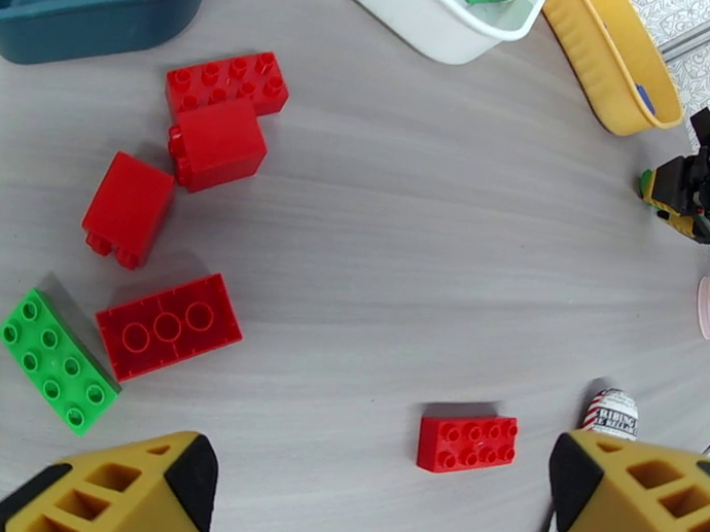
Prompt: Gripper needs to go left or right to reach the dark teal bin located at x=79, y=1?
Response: left

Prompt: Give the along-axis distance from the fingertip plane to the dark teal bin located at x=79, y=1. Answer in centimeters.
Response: 10.7 centimeters

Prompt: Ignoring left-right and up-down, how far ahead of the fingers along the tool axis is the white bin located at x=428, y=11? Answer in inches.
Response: 9.1 inches

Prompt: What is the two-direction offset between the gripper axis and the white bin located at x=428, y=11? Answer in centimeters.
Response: 3.7 centimeters to the right, 11.3 centimeters up

